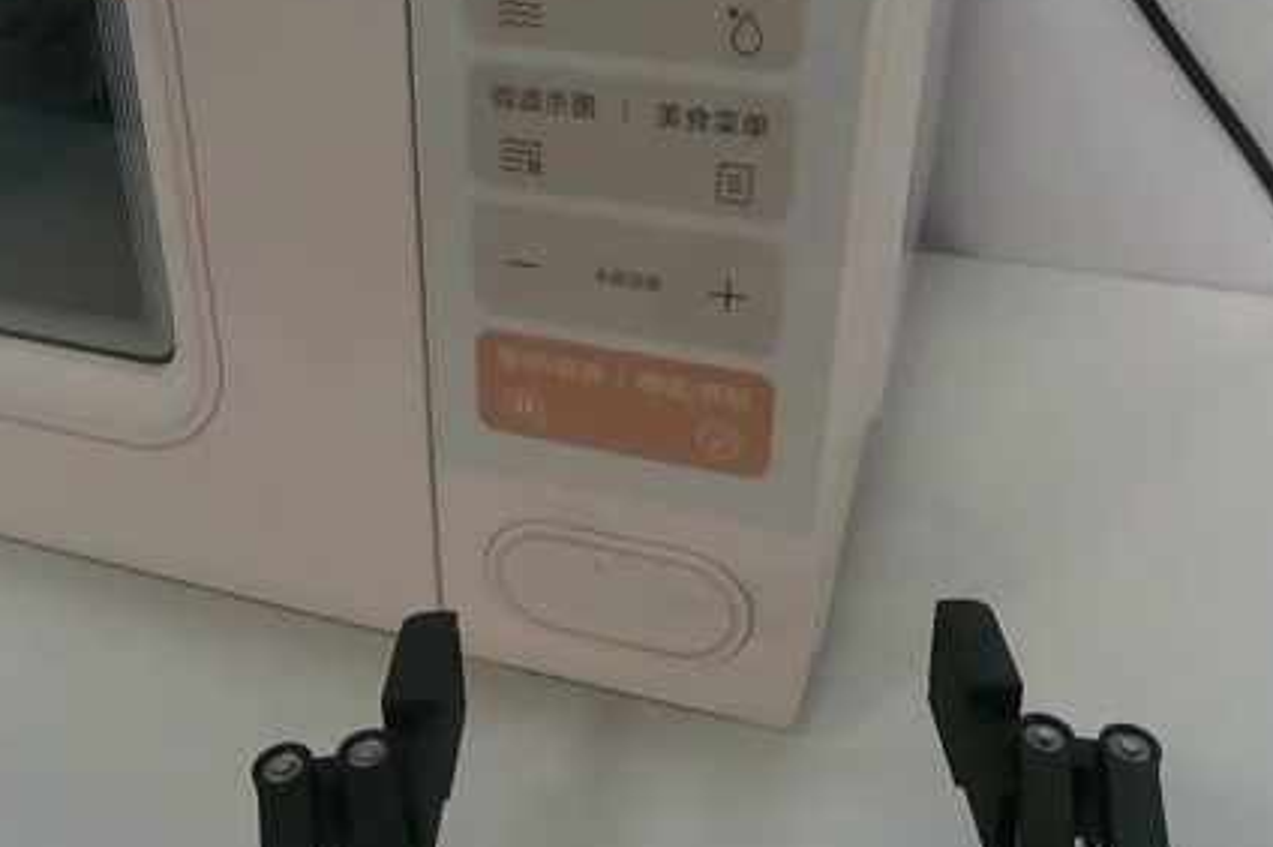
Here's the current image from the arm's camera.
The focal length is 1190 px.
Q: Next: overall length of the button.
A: 5.7 cm
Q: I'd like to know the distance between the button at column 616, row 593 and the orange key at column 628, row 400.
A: 4.8 cm
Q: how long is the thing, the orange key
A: 5.9 cm
